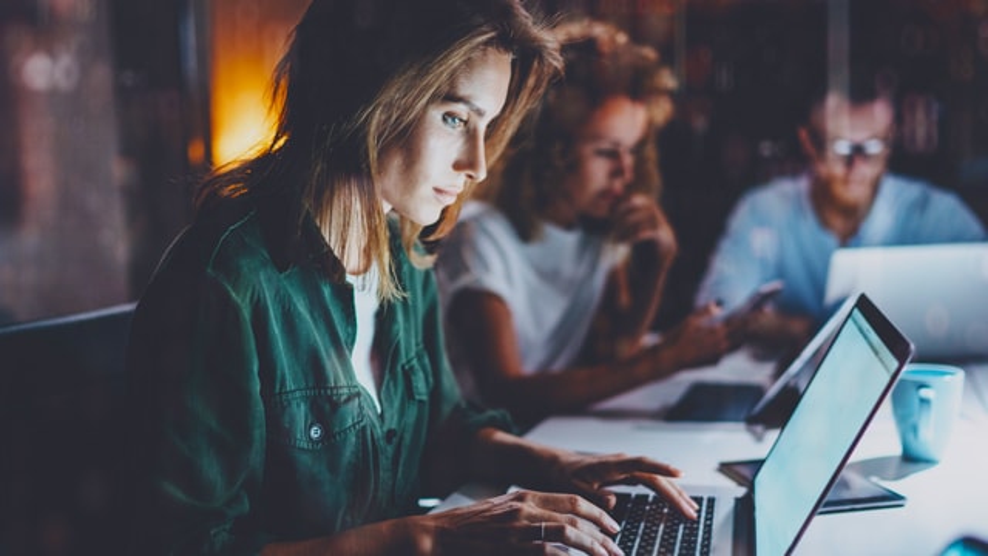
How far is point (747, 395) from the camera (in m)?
1.607
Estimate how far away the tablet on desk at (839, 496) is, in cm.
116.0
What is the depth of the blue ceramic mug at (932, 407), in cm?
130.0
